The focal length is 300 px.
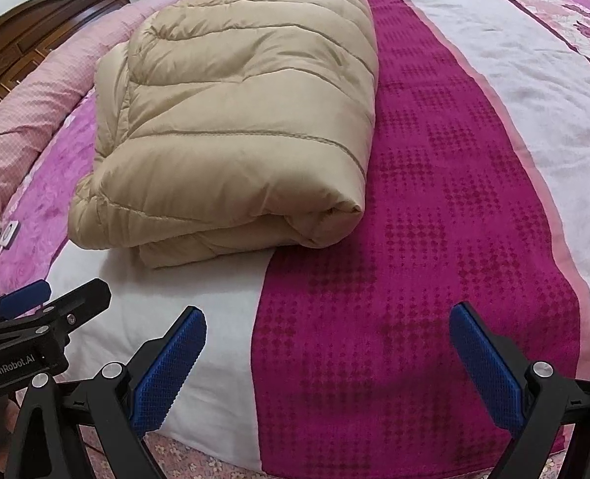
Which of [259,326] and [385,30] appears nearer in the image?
[259,326]

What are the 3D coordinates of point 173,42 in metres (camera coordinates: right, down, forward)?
(-0.105, -0.158, 0.192)

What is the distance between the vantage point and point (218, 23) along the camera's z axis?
17.6cm

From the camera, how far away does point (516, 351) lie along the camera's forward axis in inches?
2.67

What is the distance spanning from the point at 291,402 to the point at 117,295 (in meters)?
0.175

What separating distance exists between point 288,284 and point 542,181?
0.620 feet

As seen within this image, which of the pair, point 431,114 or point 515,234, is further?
point 431,114

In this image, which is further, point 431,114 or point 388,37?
point 388,37

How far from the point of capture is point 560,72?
192mm

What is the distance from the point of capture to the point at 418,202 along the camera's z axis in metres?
0.180

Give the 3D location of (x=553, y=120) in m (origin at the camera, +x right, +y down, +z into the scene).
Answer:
(0.221, -0.102, 0.171)

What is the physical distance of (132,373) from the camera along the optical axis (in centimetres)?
7.2

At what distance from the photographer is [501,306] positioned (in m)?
0.122

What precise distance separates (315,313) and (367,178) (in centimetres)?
10.3

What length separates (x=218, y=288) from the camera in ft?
0.614

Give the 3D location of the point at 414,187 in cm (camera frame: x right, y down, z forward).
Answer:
(8.0, -3.5, 18.7)

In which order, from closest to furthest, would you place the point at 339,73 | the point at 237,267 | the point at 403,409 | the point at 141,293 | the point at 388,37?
1. the point at 403,409
2. the point at 339,73
3. the point at 237,267
4. the point at 141,293
5. the point at 388,37

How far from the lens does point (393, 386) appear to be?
0.134 meters

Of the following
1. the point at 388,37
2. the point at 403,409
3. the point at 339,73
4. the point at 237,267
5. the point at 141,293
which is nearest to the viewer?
the point at 403,409

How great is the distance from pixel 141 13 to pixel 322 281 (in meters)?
1.381

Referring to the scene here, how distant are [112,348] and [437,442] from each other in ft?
0.793

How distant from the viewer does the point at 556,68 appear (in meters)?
0.197

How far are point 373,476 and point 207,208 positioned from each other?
0.170 metres
